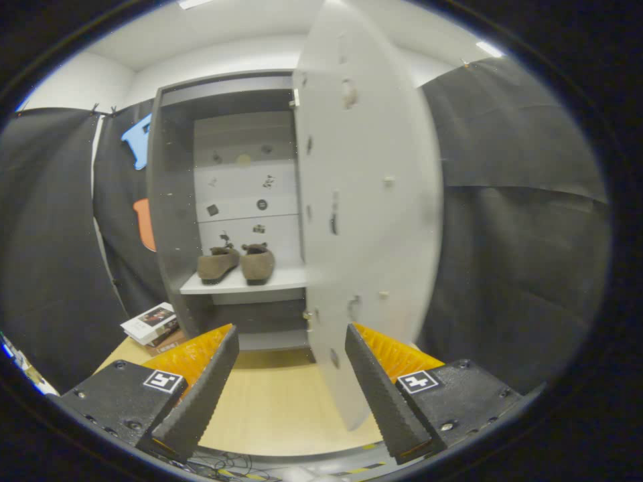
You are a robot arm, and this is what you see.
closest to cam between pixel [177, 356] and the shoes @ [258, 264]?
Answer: pixel [177, 356]
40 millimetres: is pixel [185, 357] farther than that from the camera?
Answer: yes
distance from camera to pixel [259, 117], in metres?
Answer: about 0.639 metres
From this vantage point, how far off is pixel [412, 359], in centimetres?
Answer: about 9.4 centimetres
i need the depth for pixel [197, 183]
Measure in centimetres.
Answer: about 63.3 centimetres
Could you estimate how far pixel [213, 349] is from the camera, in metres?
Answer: about 0.103 metres
